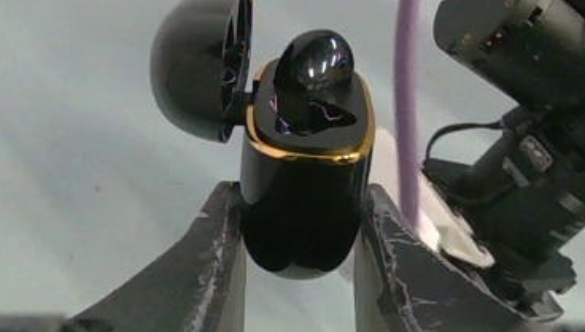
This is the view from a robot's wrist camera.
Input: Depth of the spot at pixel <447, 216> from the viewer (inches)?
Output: Approx. 11.9 inches.
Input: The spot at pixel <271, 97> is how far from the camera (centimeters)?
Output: Approx. 11.5 centimeters.
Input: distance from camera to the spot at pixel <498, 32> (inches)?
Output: Approx. 9.9 inches.
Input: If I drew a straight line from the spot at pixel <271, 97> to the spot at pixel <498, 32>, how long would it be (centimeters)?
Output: Approx. 16.3 centimeters.
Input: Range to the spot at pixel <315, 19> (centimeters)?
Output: Approx. 68.4 centimeters.
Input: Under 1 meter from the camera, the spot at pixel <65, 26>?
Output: Yes.
